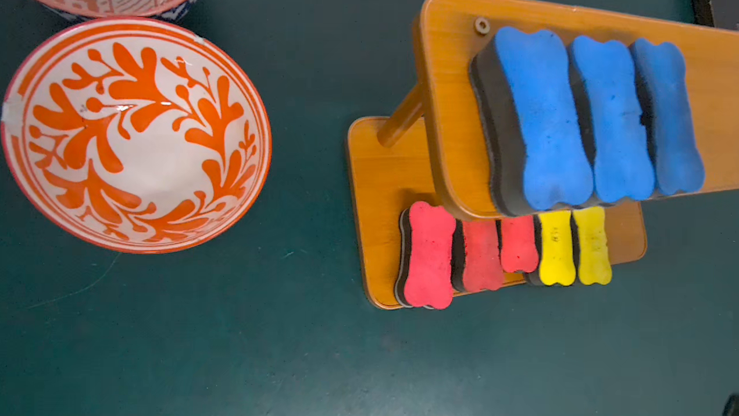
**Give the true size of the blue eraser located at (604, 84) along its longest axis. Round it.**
about 7 cm

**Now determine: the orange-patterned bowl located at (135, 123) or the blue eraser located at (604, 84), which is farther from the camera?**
the orange-patterned bowl

